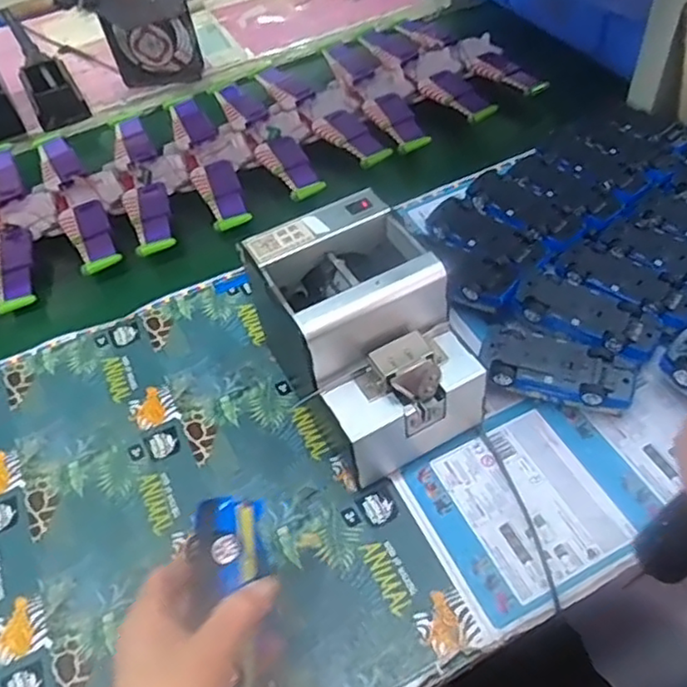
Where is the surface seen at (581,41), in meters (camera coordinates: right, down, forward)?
(0.345, -0.437, 0.917)

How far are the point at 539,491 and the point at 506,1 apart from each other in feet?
2.827

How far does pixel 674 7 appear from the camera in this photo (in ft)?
2.317

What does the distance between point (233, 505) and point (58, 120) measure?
2.497ft

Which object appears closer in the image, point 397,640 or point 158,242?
point 397,640

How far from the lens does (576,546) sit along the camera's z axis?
48.8 centimetres

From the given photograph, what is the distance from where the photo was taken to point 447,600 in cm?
47.2

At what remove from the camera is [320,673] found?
1.479 feet

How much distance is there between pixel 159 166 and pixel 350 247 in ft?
1.244

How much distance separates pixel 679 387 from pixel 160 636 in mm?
439

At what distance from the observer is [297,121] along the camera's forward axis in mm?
867

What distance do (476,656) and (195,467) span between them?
27.3 centimetres

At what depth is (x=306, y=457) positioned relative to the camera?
1.846 feet

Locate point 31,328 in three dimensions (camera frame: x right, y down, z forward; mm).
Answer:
(-346, -17, 733)

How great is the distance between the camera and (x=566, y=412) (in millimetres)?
561

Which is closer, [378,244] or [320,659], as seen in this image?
[320,659]

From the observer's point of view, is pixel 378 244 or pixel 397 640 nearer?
pixel 397 640

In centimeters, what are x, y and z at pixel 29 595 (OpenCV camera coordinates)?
(-23.9, 19.2, 50.7)

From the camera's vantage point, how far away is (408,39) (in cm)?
97.0

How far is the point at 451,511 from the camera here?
51.6 centimetres

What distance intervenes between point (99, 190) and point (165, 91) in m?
0.255

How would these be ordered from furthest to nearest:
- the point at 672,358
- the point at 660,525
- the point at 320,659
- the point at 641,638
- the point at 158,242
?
the point at 641,638
the point at 158,242
the point at 672,358
the point at 320,659
the point at 660,525

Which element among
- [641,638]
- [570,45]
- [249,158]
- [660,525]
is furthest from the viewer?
[641,638]
